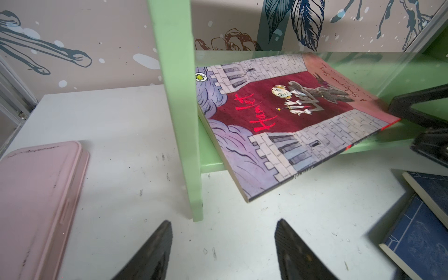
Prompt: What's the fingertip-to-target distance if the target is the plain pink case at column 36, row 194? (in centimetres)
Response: About 23.3 cm.

